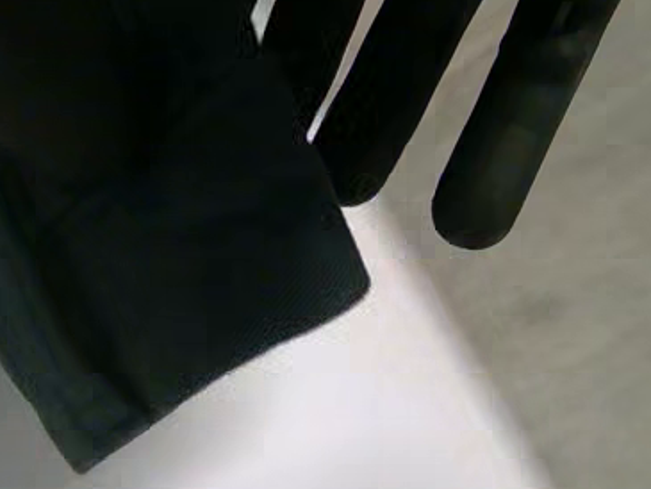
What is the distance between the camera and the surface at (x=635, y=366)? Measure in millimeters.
Somewhere near 544 mm.

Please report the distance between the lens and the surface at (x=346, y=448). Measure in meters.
Around 0.339 m.

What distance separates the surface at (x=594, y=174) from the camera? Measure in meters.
It's roughly 0.556 m from the lens.

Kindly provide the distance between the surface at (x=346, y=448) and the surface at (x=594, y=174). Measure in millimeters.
roughly 328 mm

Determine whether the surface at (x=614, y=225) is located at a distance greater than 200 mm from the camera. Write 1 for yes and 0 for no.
1

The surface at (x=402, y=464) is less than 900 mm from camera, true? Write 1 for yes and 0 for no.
1

